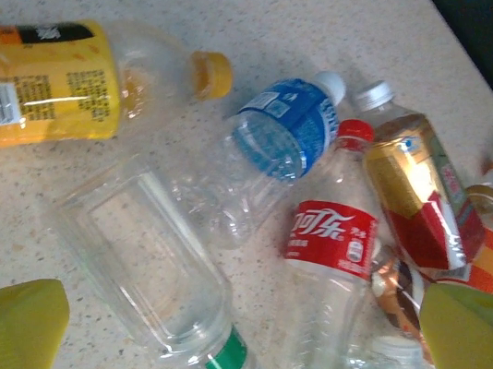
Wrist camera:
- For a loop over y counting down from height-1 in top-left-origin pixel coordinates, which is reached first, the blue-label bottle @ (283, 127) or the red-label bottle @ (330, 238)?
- the red-label bottle
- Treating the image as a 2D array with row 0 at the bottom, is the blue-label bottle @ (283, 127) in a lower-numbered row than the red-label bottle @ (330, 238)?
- no
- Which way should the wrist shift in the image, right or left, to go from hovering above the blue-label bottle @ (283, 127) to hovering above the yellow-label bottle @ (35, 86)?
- left
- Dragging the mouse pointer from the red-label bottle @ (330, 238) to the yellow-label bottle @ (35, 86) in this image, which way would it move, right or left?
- left
